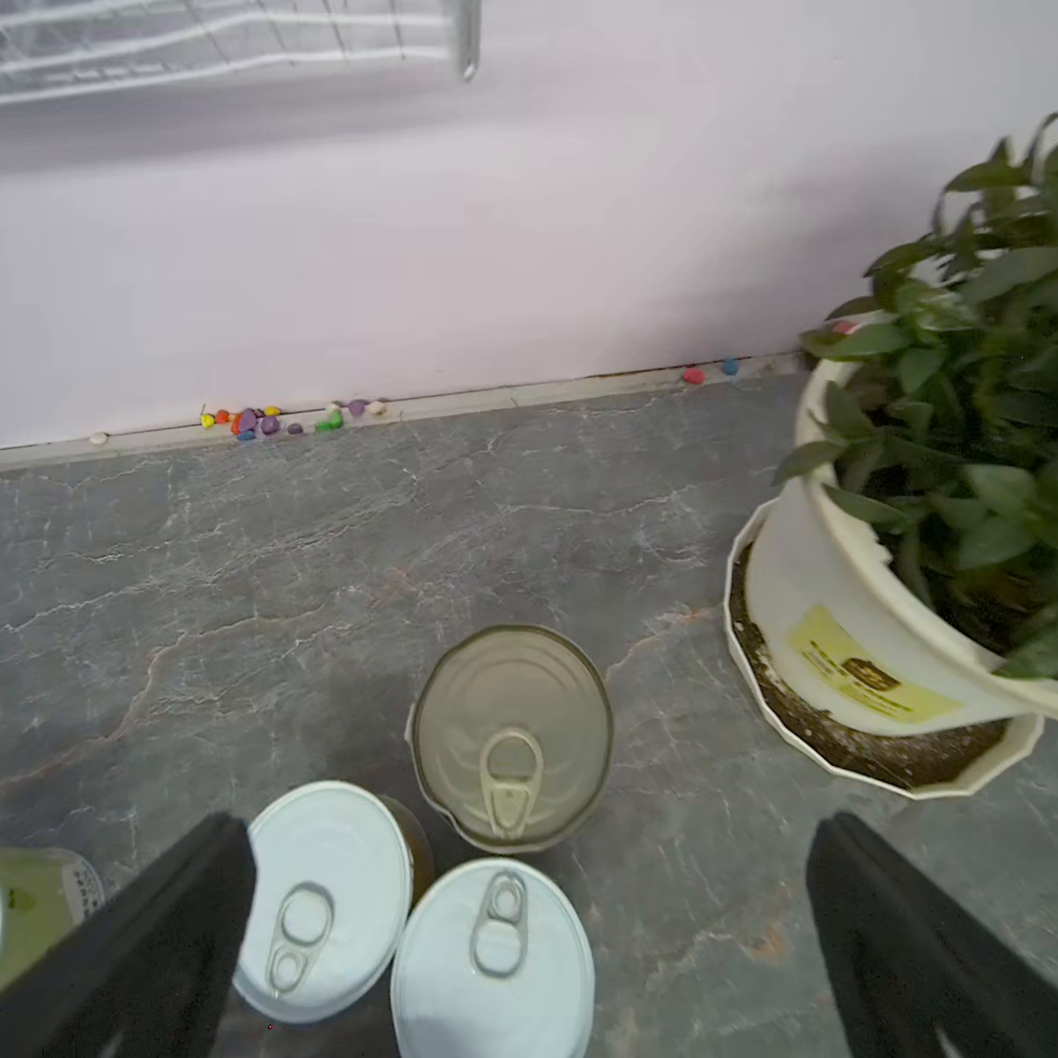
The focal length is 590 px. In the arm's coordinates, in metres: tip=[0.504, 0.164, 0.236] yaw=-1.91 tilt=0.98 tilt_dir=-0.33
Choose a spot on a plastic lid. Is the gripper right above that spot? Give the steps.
Plastic lid: pixel (494, 979)
Spot straight below the gripper: (534, 867)
Error right in the image ≈ -0.015 m
Error up in the image ≈ -0.034 m
Image right, in the arm's axes = (cos(yaw), sin(yaw)) = (cos(-1.91), sin(-1.91)) = (-0.333, -0.943)
Image up, in the arm's axes = (-sin(yaw), cos(yaw)) = (0.943, -0.333)
Move = error right · image right + error up · image up = -0.015 · (-0.333, -0.943) + (-0.034) · (0.943, -0.333) = (-0.027, 0.025) m
Goal = tip + move = (0.504, 0.164) + (-0.027, 0.025) = (0.477, 0.189) m
Length of the move = √((-0.027)² + 0.025²) = 0.037 m
Lined up (within 0.02 m)? 0.037 ≥ 0.02, so no
